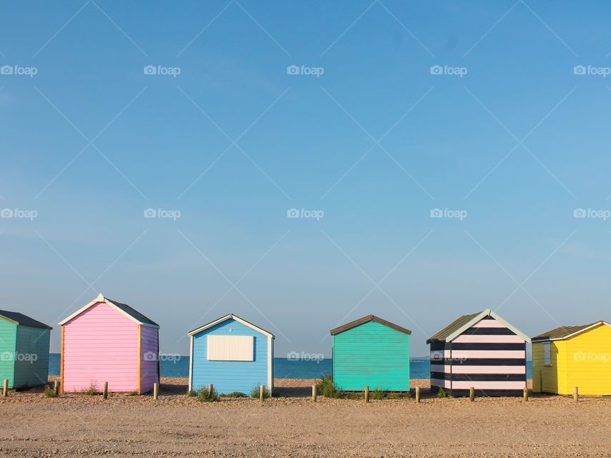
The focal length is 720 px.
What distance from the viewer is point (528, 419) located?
2339 centimetres

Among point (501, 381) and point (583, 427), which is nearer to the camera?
point (583, 427)

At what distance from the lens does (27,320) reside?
32325 mm

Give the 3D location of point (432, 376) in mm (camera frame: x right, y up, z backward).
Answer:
(5542, -6472, -31722)

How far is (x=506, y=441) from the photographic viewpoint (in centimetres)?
1934

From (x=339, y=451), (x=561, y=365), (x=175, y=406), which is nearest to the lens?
(x=339, y=451)

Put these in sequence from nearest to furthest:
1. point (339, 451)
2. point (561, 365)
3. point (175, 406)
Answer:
point (339, 451) < point (175, 406) < point (561, 365)

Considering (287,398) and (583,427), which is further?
(287,398)

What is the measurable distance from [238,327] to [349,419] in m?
7.68

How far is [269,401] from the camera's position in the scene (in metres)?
27.5

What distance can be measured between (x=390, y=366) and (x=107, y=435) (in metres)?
13.2

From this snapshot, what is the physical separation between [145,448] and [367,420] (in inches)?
312

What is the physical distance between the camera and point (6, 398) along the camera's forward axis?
2727cm

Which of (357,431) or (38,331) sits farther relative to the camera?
(38,331)

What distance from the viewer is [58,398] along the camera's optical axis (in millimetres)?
27369

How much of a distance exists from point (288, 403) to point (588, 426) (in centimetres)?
1034

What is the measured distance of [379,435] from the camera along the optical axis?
19949 millimetres

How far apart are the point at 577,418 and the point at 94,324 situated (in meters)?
18.5

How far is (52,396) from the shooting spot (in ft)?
91.8

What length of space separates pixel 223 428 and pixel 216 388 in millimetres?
8010

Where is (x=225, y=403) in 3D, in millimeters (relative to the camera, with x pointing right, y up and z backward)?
(-2975, -6469, -26743)

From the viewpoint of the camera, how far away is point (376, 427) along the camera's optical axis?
21356 millimetres

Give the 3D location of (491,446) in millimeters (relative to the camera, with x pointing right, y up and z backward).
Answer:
(4726, -5561, -18516)
